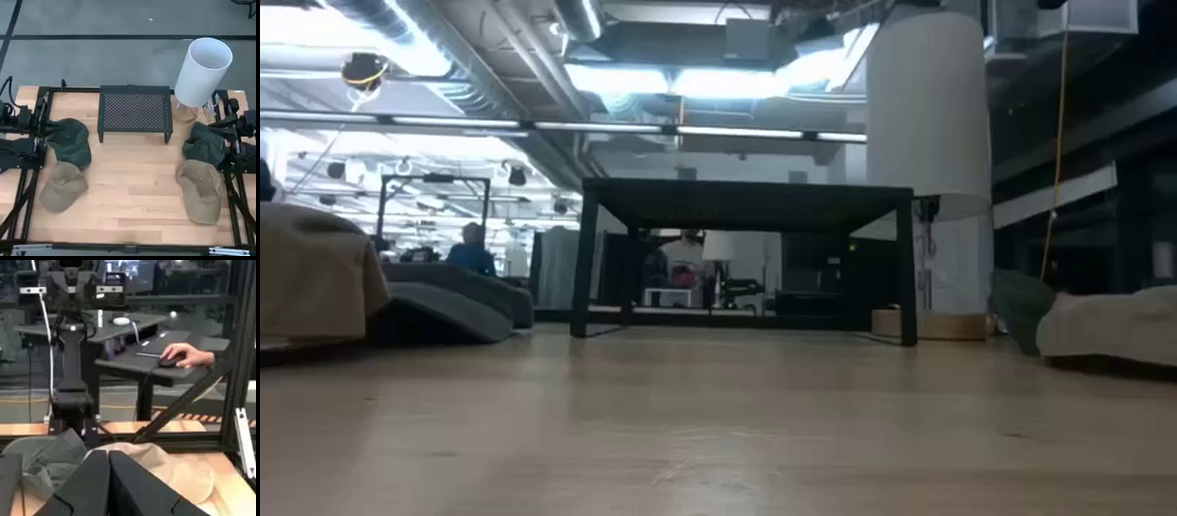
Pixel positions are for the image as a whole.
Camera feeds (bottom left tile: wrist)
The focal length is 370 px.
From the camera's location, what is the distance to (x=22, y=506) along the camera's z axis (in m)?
0.632

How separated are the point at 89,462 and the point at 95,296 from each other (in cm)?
52.2

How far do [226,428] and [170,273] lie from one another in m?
2.701

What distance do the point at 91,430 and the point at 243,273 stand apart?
44.7 cm

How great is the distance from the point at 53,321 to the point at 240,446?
1.578 ft

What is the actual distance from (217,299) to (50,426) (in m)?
2.813

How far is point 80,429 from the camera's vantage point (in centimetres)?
82.5

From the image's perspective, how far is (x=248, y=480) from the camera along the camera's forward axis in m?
0.781

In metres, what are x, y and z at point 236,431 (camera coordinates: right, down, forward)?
(0.237, 0.099, 0.854)

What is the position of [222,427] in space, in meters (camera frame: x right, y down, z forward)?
(0.211, 0.091, 0.867)

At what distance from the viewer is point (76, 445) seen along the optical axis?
779mm

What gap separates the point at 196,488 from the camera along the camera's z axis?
729mm

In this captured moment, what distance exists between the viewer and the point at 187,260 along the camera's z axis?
3.326m

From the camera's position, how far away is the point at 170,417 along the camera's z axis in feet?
2.718

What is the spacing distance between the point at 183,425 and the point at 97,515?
91.8 centimetres

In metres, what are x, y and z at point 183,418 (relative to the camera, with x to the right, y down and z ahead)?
(0.143, 0.083, 1.008)

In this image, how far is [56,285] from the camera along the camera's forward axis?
562mm

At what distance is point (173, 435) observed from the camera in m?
0.901
